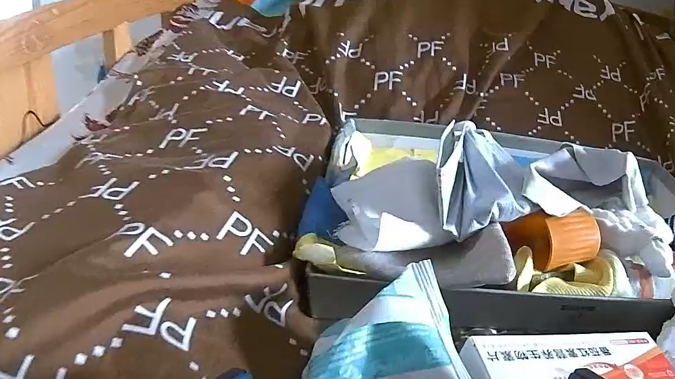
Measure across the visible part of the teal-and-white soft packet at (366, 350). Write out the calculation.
True size ≈ 7.2 cm
Edges: (303, 374), (449, 320)
Size in pixels = √((449 - 303)² + (374 - 320)²) = 156 px
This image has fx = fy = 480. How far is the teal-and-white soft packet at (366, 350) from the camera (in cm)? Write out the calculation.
Distance = focal length × true size / size in pixels = 480 × 7.2 / 156 = 22.2 cm
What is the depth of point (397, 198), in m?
0.307
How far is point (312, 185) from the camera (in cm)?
37.1
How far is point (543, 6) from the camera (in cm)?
63.1
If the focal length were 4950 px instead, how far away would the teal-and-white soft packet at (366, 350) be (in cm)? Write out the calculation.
Distance = focal length × true size / size in pixels = 4950 × 7.2 / 156 = 228.5 cm
